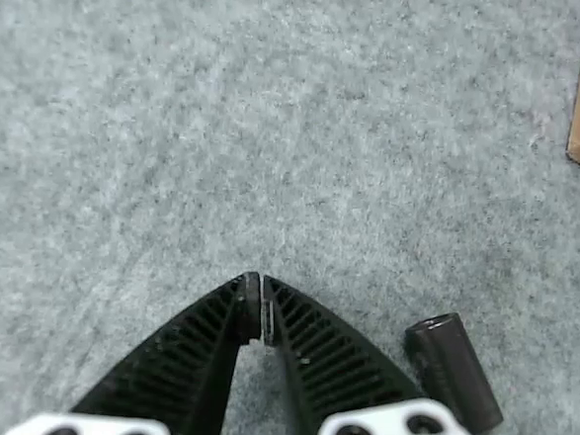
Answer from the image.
Prompt: Give me the depth of the carpet near (270,99).
Response: Somewhere near 0.166m.

Prompt: How far does the spot at (317,135) lie from the point of view of this shot?
Response: 0.164m, roughly.

Prompt: Range to the spot at (178,405)?
Response: About 0.084m from the camera.

Prompt: Identify whichever of the loose sleeve near (453,372) and the spot at (320,7) lies farther from the camera.
Response: The spot at (320,7), it's more distant.

Prompt: What's the distance from my viewpoint to the spot at (265,69)?
Response: Maybe 0.169m.

Prompt: What's the distance to the spot at (49,202) from the camera position?
Response: Looks like 0.149m.

Prompt: Depth estimate for the spot at (523,336), please.
Response: Approximately 0.154m.

